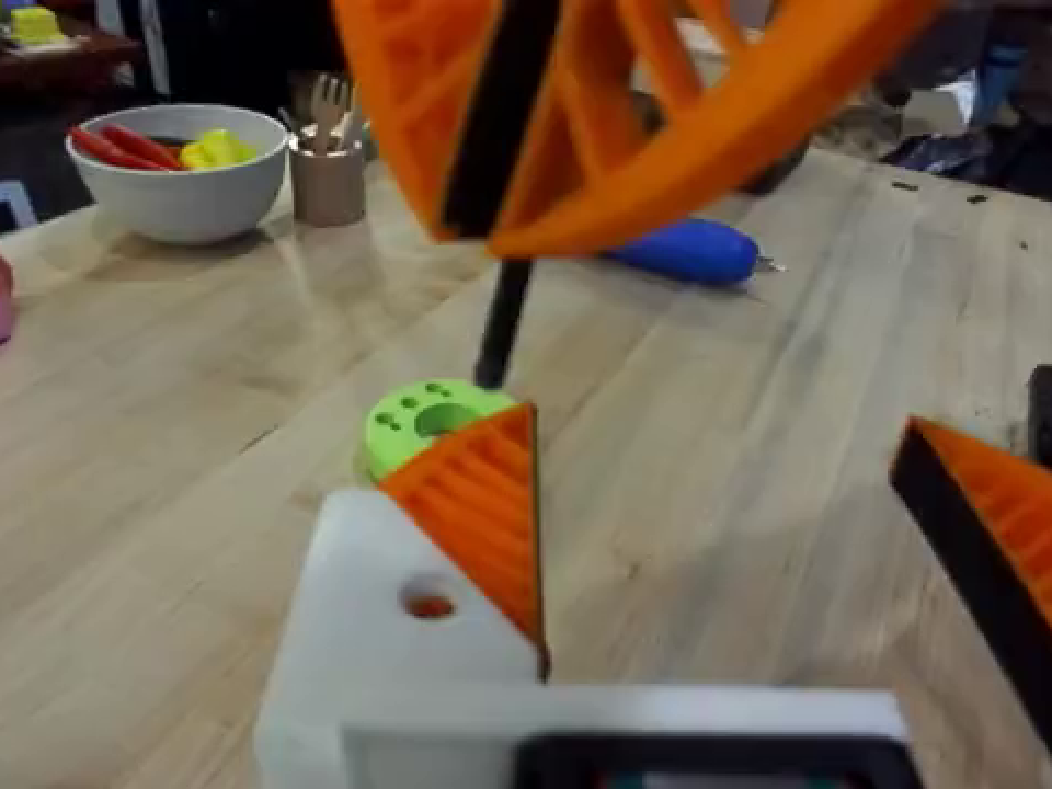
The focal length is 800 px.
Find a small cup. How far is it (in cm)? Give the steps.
Position in the image: (329, 185)
Opposite edges: (292, 180), (362, 180)
Apparent span = 362 - 292 = 70 px
True span ≈ 5.4 cm
Distance from the camera = focal length · true span / apparent span = 800 · 5.4 / 70 = 61.7 cm
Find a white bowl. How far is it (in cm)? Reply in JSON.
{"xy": [198, 207], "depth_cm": 55.6}
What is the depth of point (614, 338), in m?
0.545
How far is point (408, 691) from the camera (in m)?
0.103
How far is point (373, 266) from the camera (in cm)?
60.3
